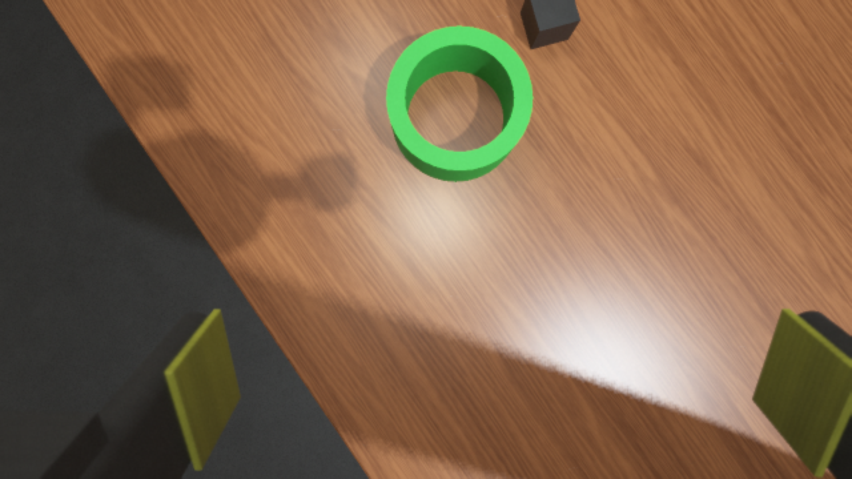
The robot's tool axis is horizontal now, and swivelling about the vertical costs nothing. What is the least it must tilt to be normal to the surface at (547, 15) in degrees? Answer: 90
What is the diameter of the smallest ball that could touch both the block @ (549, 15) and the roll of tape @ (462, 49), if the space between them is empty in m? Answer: 0.031
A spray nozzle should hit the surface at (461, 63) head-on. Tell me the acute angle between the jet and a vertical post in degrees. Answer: 90
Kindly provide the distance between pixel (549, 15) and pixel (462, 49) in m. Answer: 0.071
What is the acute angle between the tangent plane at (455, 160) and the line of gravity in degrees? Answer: 90
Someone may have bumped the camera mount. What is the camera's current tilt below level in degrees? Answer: 87
